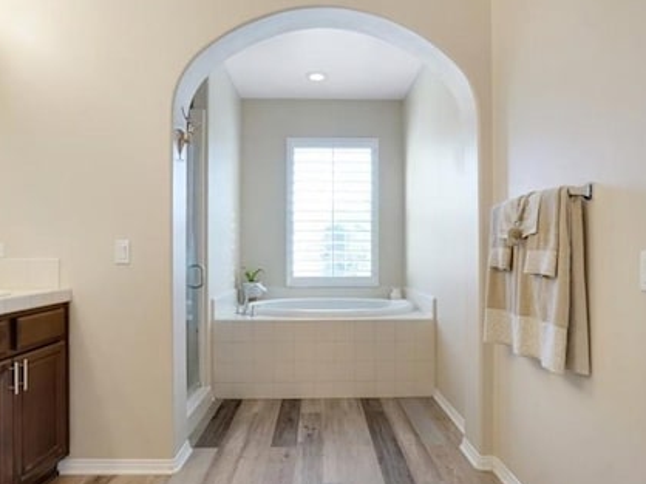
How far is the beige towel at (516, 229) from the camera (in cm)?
205.9
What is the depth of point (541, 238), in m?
1.771
